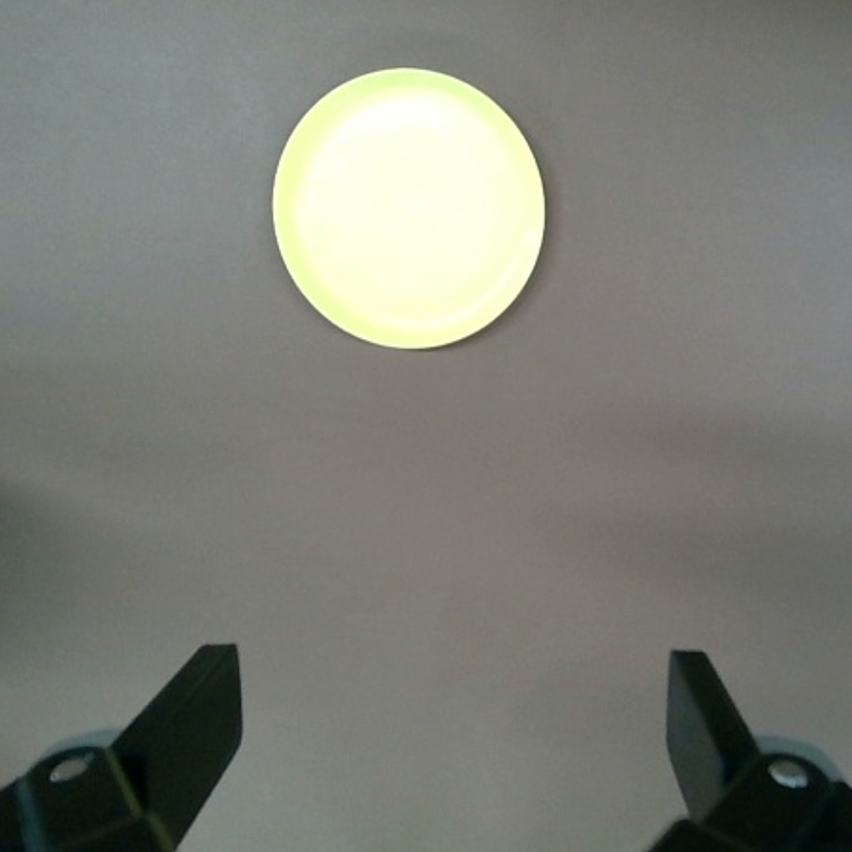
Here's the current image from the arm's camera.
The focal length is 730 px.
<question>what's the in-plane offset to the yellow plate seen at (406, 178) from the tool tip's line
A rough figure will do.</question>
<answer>57mm left and 174mm up in the gripper's own frame.</answer>
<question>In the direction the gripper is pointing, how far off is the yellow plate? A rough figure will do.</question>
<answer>The yellow plate is 361mm ahead.</answer>
